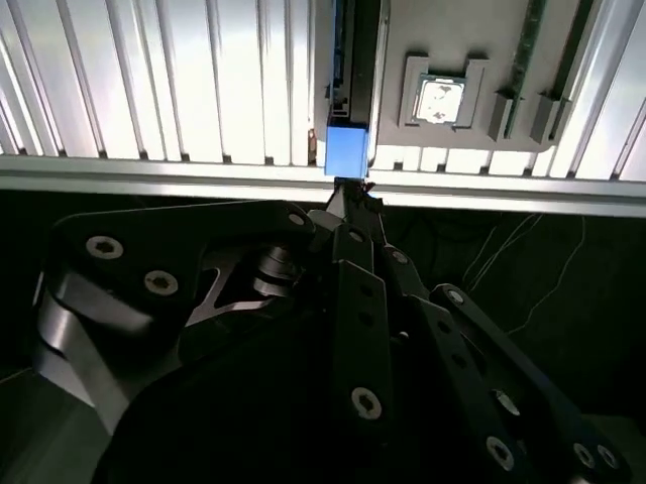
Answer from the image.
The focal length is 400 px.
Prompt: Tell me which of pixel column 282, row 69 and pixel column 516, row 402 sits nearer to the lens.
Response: pixel column 516, row 402

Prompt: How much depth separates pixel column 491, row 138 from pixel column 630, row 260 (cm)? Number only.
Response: 108

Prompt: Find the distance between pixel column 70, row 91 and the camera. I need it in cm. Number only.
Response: 35

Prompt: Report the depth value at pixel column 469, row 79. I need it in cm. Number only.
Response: 31

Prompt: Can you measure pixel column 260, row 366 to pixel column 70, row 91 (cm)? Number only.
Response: 38

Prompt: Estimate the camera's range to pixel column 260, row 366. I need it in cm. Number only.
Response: 7

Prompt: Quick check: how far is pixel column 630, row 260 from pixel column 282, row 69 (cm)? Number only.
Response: 160

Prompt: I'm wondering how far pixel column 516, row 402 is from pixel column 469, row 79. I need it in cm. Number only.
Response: 28

